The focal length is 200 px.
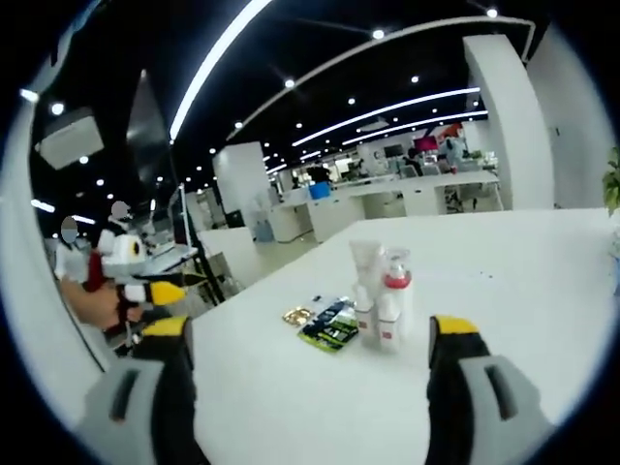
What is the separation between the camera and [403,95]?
350.2 cm

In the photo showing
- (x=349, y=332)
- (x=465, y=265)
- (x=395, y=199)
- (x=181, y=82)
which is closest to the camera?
(x=349, y=332)

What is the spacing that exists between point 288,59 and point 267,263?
119.71 inches

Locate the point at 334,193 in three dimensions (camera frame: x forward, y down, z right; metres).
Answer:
(3.366, -0.618, 0.390)

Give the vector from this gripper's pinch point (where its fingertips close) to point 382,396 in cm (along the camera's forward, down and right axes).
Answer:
(6.8, 17.5, 8.6)

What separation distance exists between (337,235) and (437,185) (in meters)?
1.615

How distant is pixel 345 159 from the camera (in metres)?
5.110

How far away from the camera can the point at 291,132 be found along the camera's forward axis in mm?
4939

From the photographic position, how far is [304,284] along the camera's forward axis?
614mm

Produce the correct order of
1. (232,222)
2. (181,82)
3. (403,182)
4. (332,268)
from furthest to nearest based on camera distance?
(232,222) → (403,182) → (181,82) → (332,268)

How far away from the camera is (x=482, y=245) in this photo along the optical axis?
0.466 m

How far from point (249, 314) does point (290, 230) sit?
3.433 m

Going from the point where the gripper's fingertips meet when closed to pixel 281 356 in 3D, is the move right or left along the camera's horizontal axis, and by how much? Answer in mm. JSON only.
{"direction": "left", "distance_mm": 69}

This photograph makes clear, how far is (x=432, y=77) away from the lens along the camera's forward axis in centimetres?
262.0

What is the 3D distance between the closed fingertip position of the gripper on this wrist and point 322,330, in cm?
29.6

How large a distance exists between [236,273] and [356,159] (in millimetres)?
4293

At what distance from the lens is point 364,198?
3147 millimetres

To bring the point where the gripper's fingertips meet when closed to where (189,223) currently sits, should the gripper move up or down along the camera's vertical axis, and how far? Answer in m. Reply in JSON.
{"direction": "up", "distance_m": 0.082}

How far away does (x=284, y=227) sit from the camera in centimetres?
387.3

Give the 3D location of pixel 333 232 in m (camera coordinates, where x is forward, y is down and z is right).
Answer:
(3.080, 0.031, 0.338)

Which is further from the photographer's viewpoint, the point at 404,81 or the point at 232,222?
the point at 232,222

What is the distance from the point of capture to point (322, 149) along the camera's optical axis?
16.834 feet

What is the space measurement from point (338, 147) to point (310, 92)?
2089 mm

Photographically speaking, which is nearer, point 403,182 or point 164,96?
point 164,96

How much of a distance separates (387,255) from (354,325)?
0.179m

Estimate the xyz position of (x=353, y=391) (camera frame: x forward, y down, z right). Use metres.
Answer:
(0.221, 0.235, 0.060)
